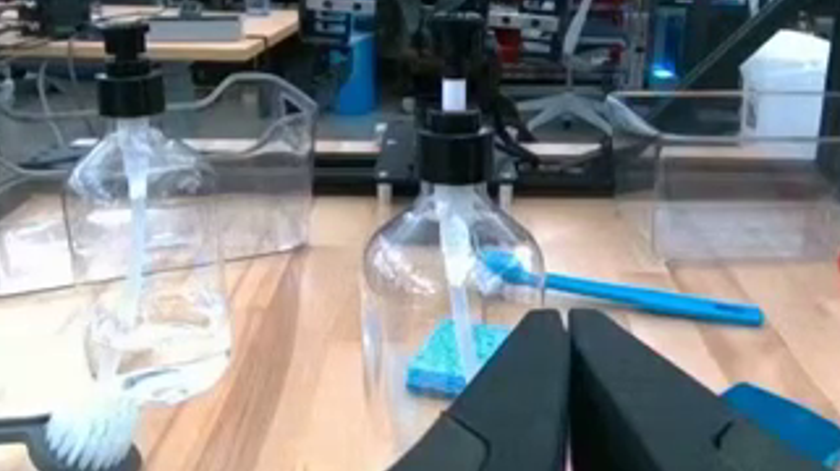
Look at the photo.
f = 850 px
If the blue sponge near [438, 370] is going to bump into the bottle near [140, 184] by moving sideways, it has to move which way in the picture, left or right?
left
Viewing this photo the right way up, on which side of the bottle near [140, 184] does the blue sponge appear: left or right?
right
If y grows downward from the top of the photo, does the blue sponge have a smaller y than the bottle near [140, 184]?
no
